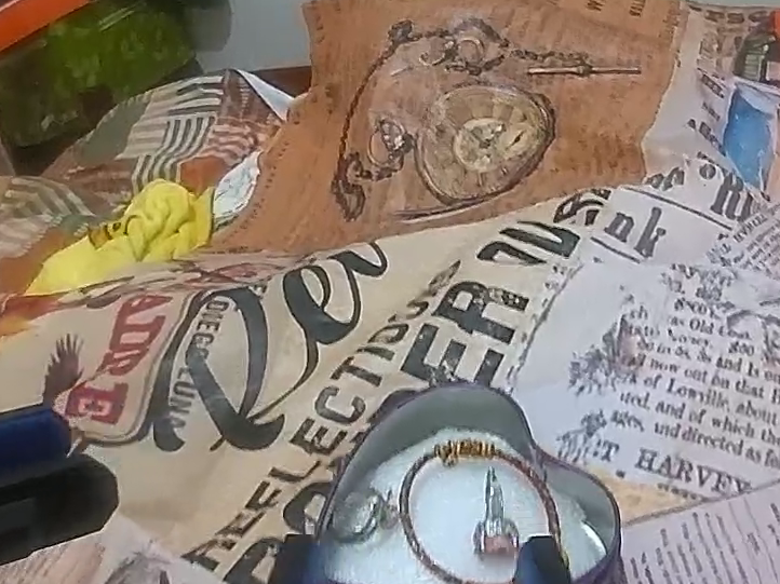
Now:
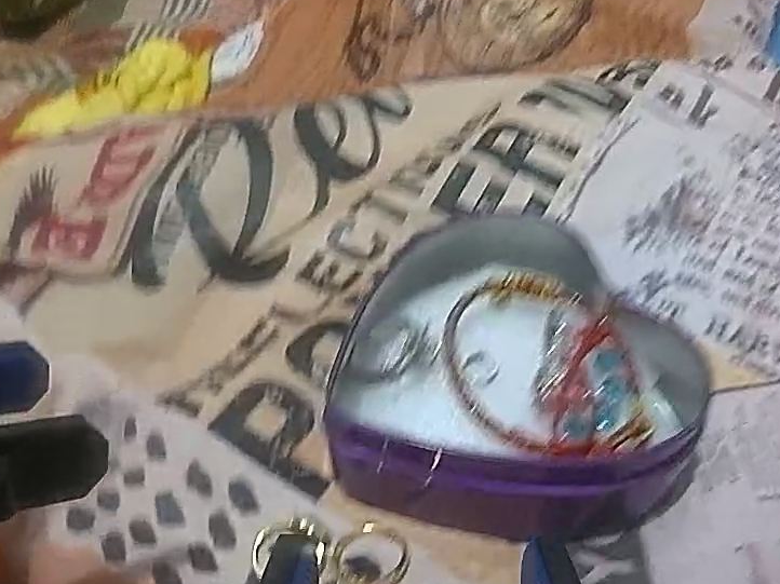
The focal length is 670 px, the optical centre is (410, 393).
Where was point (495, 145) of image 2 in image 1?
[455, 304]
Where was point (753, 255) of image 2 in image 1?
[684, 384]
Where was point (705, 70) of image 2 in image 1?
[656, 189]
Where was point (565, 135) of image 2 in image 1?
[516, 289]
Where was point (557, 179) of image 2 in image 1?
[509, 333]
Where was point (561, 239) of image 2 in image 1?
[501, 401]
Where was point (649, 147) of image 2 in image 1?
[593, 289]
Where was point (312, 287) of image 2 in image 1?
[304, 450]
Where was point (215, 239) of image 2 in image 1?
[222, 404]
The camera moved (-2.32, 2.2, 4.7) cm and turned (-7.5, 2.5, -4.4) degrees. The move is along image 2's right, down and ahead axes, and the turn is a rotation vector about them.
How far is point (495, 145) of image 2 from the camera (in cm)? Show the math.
In image 1: (455, 304)
Lens distortion: too large to triangulate
Depth by eye: about 26.7 cm
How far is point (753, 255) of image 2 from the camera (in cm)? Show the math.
In image 1: (684, 384)
Lens distortion: too large to triangulate
Depth by eye: about 22.7 cm
